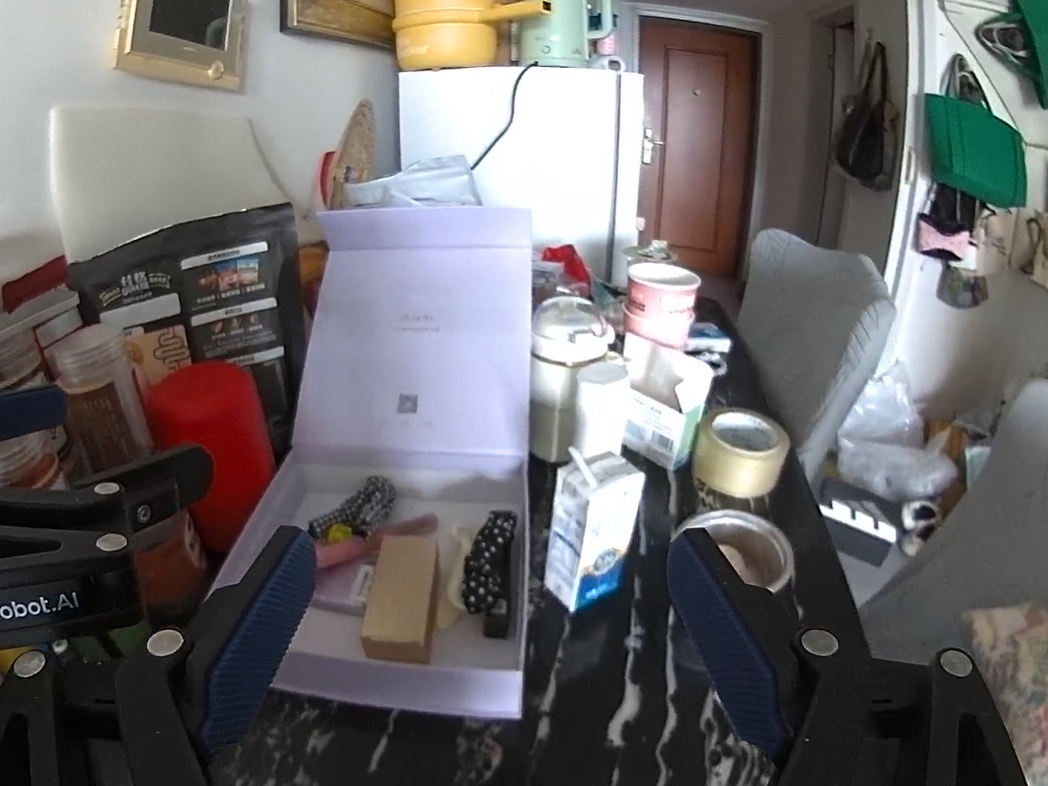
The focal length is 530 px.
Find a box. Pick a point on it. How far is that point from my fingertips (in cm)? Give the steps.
Where the fingertips would meet: at (496, 532), depth ≈ 12.9 cm
Box: at (673, 383), depth ≈ 52.9 cm
Ahead = object depth - fingertip depth = 52.9 - 12.9 = 40.0 cm
Right of the fingertips ≈ 18.8 cm
Down from the fingertips ≈ -4.0 cm
Distance = √(ahead² + right² + down²) = √(40.0² + 18.8² + (-4.0)²) = 44.4 cm
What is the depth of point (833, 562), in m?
0.408
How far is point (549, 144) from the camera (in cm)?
98.3
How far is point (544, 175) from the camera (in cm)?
101.4
